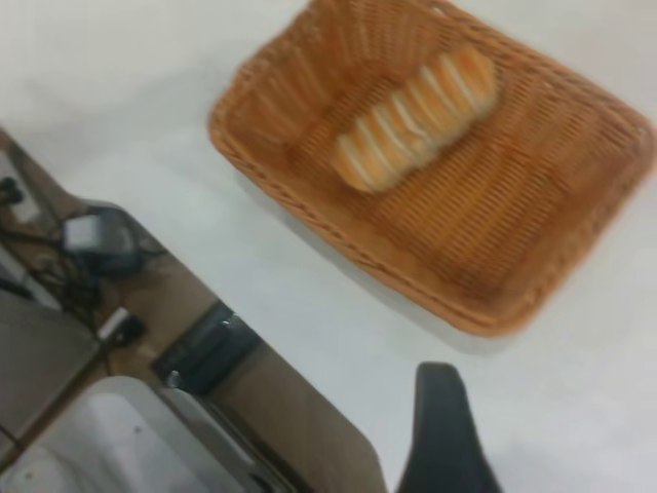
From where this photo was taken, how far away is point <445, 260>? [centimeters]
50.2cm.
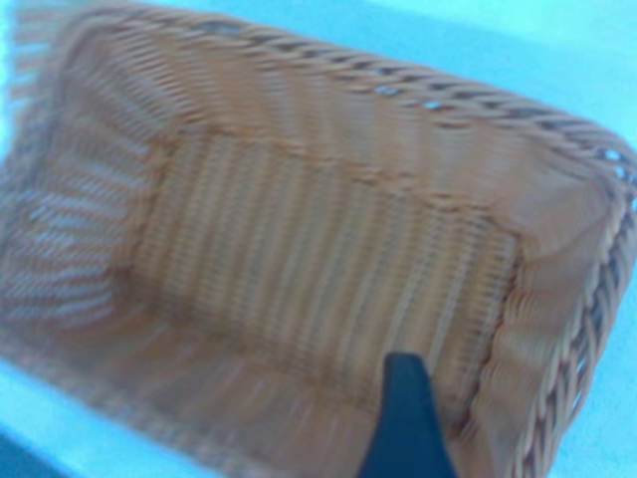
From where this photo was taken, how far away is the basket at <299, 250>? [centimeters]
34.6cm.
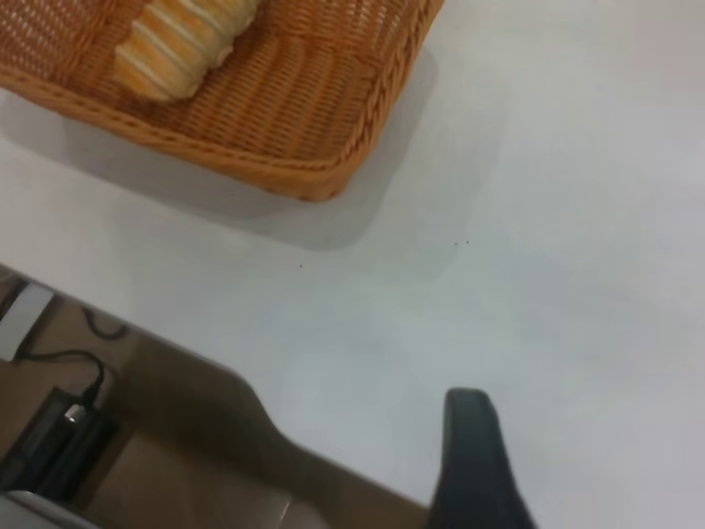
From where this photo was taken, how far away is the bread at <182, 44>? [centimeters]
45.9cm.
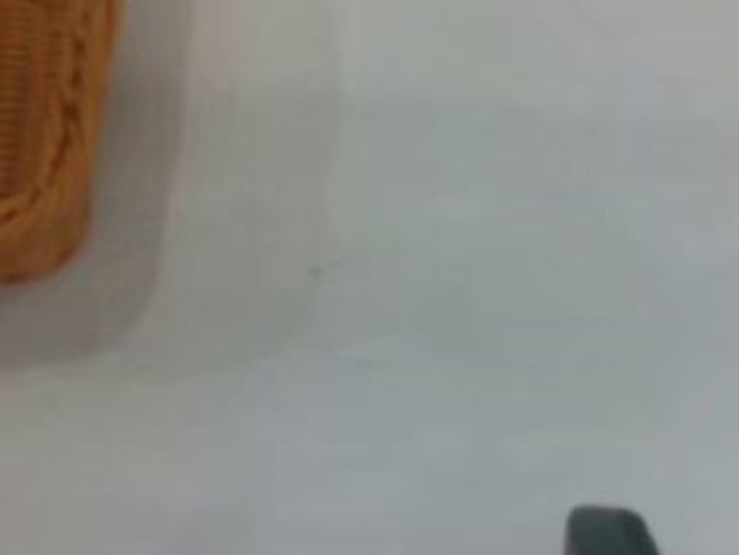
From where this photo was taken, how far away is point <463, 263>? [centimeters]
46.2cm.
